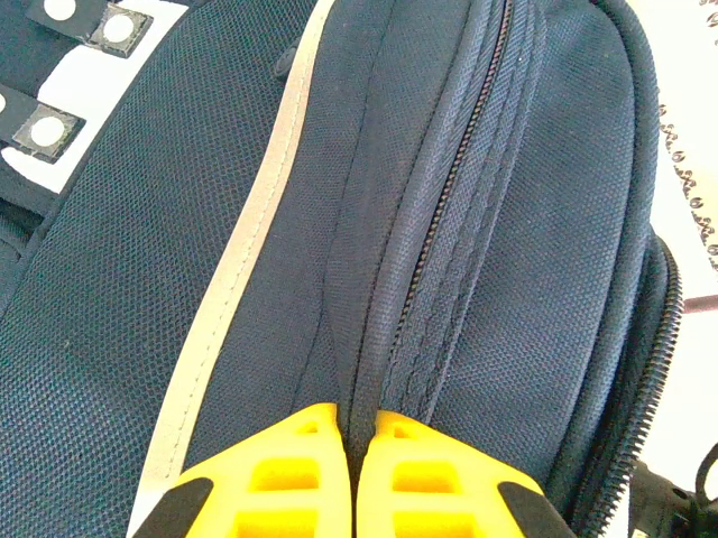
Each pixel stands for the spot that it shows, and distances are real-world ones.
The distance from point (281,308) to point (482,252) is 5 centimeters.
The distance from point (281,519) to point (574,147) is 9 centimeters.
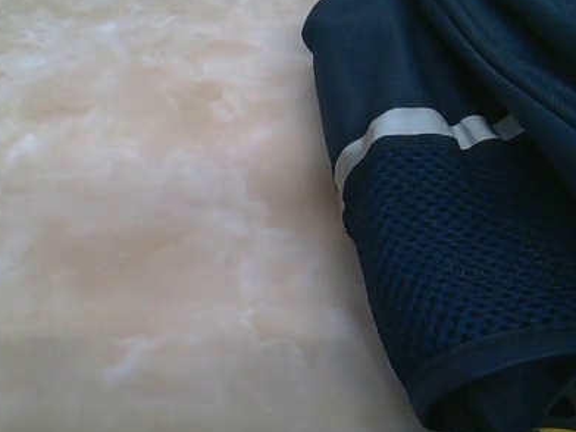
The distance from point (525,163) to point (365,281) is 5 centimeters.
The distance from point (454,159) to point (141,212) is 10 centimeters.
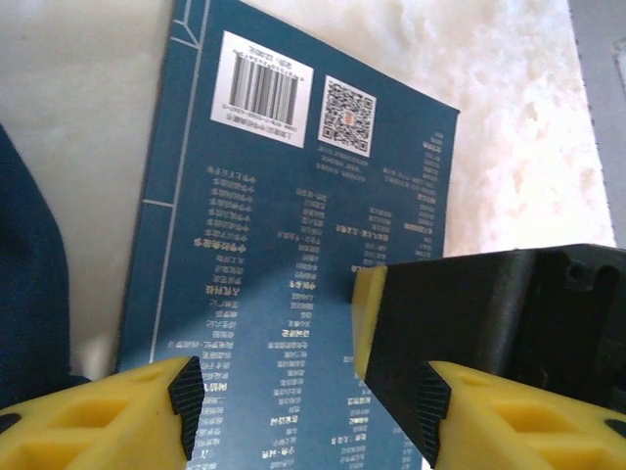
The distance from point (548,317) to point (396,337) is 4 centimeters.
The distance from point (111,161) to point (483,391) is 11 centimeters.
